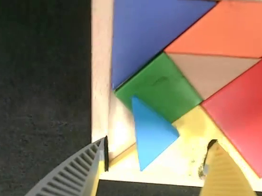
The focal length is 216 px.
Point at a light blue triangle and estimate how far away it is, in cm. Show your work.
Pixel: (151, 130)
Endpoints: (135, 133), (175, 128)
Span in pixels = √((175 - 135)² + (133 - 128)²) = 40 px
Actual span ≈ 2.3 cm
Depth = focal length · actual span / span in pixels = 216 · 2.3 / 40 = 12.4 cm
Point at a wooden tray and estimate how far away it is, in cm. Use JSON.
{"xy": [99, 70], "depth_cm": 11.5}
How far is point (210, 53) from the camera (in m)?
0.107
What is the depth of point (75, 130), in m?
0.137
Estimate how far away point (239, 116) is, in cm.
12.1
